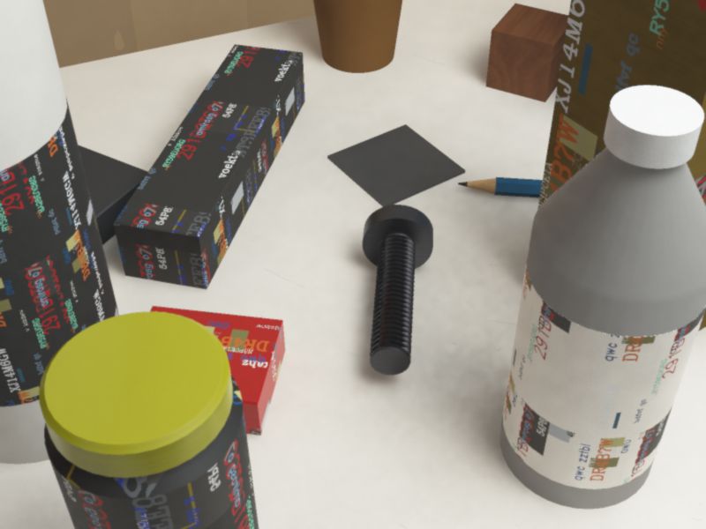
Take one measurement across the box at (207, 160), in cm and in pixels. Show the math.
Actual size ~ 5.9 cm
Edges: (170, 141), (259, 187)
Apparent size = sqrt((259 - 170)**2 + (187 - 141)**2) = 100 px
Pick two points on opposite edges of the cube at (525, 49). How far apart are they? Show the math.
Actual size ~ 6.0 cm
Edges: (518, 94), (532, 7)
Apparent size = sqrt((532 - 518)**2 + (94 - 7)**2) = 88 px
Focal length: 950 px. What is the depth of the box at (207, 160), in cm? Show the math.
Distance from the camera = focal length * actual size / apparent size = 950 * 5.9 / 100 = 56.0 cm
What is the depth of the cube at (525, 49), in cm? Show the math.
Distance from the camera = focal length * actual size / apparent size = 950 * 6.0 / 88 = 64.8 cm
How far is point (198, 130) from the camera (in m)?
0.557
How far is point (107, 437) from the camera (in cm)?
27.0
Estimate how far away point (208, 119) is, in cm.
56.5
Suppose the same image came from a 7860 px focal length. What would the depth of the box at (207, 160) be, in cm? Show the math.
Distance from the camera = focal length * actual size / apparent size = 7860 * 5.9 / 100 = 463.7 cm
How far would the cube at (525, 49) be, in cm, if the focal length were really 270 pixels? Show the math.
Distance from the camera = focal length * actual size / apparent size = 270 * 6.0 / 88 = 18.4 cm
